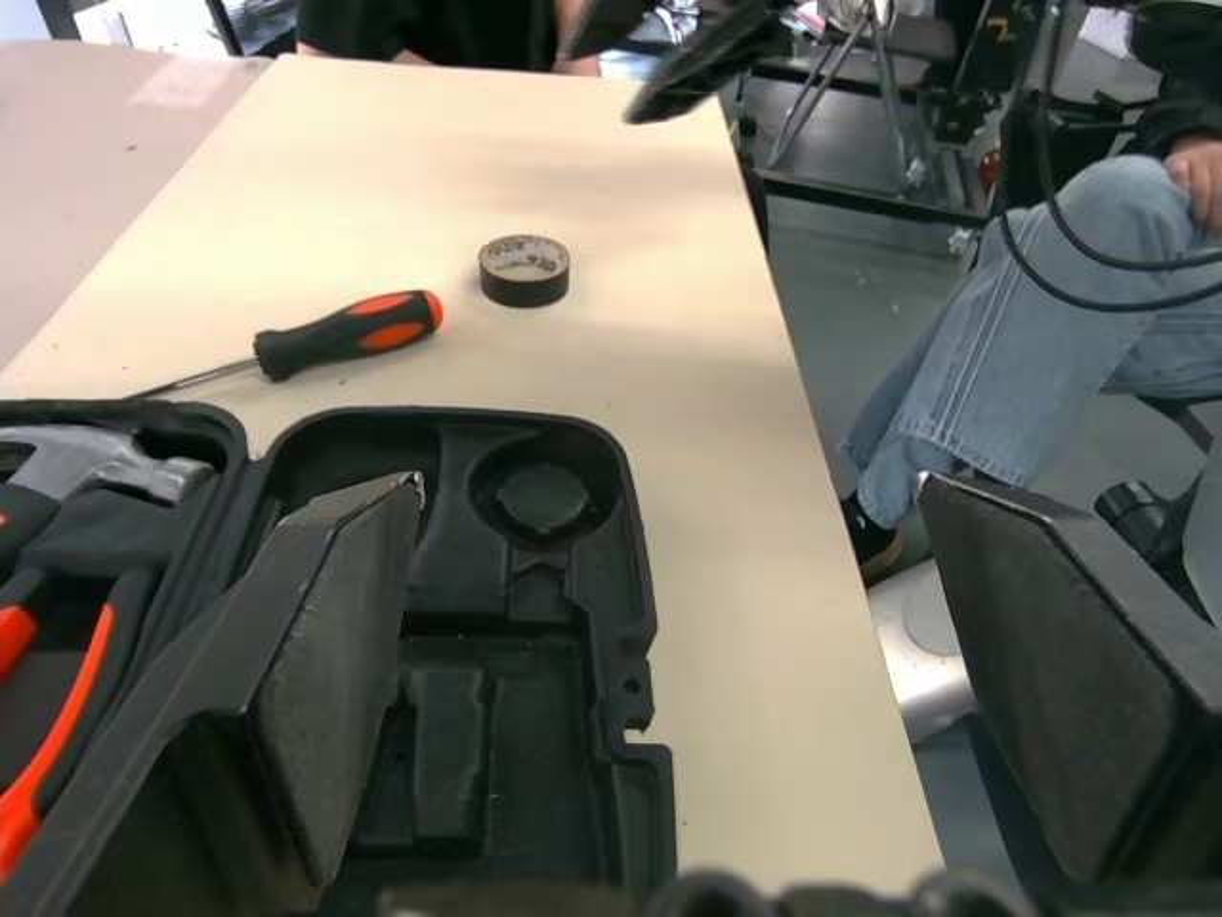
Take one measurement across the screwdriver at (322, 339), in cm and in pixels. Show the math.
Physical size ≈ 13.0 cm
Edges: (173, 380), (441, 308)
Size in pixels = √((441 − 173)² + (380 − 308)²) = 278 px
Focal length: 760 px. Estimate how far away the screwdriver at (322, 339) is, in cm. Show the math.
Depth = focal length × physical size ÷ size in pixels = 760 × 13.0 ÷ 278 = 35.5 cm
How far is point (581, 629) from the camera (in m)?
0.254
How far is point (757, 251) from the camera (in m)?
0.482
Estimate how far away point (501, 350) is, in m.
0.388
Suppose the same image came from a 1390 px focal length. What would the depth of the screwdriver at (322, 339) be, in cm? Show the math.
Depth = focal length × physical size ÷ size in pixels = 1390 × 13.0 ÷ 278 = 65.0 cm
